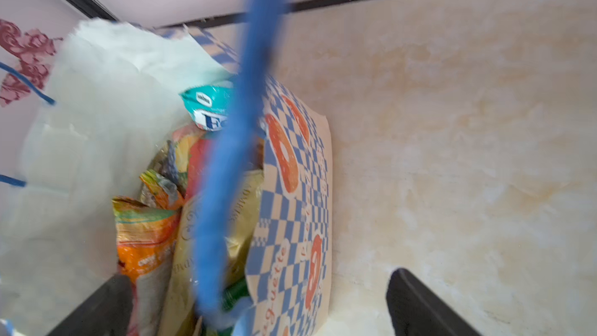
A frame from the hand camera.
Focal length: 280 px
With the gripper as reference, the orange packet located at (147, 235) sits to the left.
The approach-axis offset between the TCP and the orange packet located at (147, 235) is 12.2 cm.
